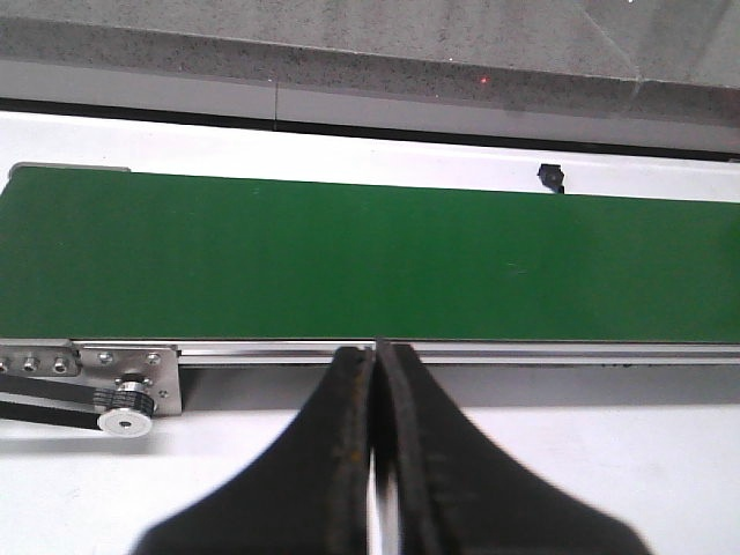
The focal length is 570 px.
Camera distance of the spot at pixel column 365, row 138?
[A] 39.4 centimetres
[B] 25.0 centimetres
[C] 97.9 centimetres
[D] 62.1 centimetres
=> D
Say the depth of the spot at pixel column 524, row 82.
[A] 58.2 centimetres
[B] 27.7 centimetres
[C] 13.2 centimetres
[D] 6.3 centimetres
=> A
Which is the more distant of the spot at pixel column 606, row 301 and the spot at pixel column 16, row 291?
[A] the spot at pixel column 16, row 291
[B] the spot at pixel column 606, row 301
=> B
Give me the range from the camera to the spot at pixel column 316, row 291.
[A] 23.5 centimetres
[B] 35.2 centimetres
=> B
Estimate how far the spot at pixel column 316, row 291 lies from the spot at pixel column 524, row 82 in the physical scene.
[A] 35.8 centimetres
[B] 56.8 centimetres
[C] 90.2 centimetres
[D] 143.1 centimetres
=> A
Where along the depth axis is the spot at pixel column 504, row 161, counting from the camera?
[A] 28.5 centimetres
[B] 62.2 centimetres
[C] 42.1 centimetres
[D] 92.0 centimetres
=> B
